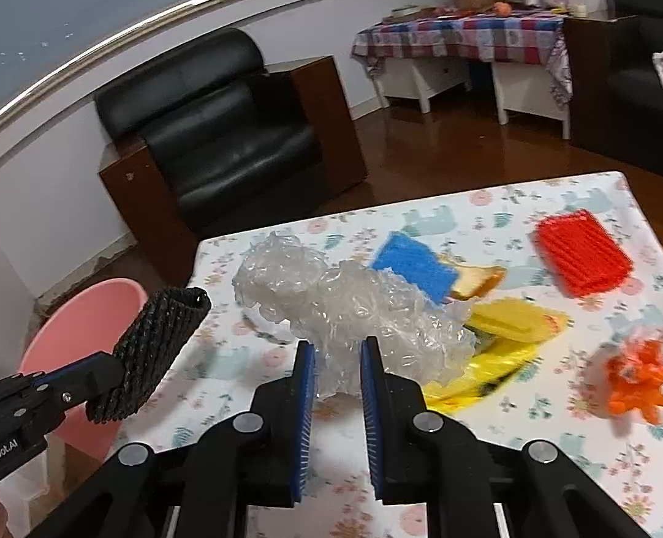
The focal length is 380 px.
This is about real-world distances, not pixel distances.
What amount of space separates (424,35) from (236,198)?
126.2 centimetres

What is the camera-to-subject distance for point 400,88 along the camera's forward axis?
204.2cm

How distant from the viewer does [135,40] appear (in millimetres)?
1352

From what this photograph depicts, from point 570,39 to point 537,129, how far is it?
0.556 meters

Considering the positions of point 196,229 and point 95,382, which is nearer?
point 95,382

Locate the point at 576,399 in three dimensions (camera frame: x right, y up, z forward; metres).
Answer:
(0.161, -0.088, 0.200)

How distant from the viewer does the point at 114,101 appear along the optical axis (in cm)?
134.3

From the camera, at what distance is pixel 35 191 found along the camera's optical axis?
1.416 metres

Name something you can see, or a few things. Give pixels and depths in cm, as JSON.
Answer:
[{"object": "orange scrap", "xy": [640, 379], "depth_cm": 15.5}, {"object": "pink bin", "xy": [88, 339], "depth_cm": 45.4}, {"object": "floral tablecloth", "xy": [587, 453], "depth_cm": 17.0}, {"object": "blue sponge", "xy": [416, 270], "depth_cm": 24.3}]

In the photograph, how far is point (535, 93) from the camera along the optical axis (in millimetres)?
1348

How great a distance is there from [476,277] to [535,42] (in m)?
1.412

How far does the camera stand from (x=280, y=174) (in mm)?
1281

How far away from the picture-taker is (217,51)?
147.8 cm

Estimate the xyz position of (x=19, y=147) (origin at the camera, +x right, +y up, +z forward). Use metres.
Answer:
(-1.499, 0.560, 1.277)

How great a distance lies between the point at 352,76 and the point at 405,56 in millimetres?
407

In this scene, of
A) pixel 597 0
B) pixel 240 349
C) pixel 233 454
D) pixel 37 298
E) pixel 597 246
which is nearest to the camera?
pixel 233 454

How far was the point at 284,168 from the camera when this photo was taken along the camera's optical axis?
1277mm

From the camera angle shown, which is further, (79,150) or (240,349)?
(79,150)
